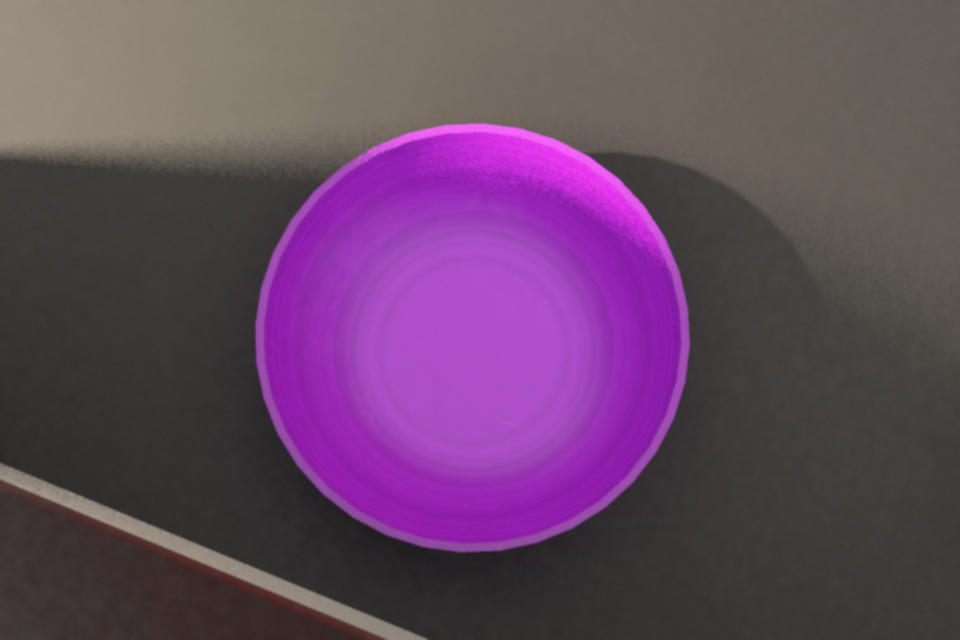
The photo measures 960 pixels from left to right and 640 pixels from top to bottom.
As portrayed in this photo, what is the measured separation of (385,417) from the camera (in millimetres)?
933

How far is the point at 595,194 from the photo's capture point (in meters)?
0.920

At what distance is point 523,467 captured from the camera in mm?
925

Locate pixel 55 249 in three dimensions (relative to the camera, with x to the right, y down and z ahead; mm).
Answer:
(-167, -28, 950)

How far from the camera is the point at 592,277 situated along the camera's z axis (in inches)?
36.82

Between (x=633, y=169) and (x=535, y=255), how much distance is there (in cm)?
5.3

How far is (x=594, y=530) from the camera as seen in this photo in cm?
92.9

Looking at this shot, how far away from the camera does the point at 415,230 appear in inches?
37.03

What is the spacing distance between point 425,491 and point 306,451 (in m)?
0.050

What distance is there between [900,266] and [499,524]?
0.190 m

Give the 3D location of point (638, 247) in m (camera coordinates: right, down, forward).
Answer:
(0.060, -0.028, 0.918)

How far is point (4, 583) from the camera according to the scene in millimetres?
924

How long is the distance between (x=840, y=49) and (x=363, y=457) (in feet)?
0.821

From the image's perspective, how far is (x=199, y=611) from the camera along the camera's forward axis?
0.922 metres

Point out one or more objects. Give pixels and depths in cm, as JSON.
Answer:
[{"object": "bowl", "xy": [472, 338], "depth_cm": 93.8}]
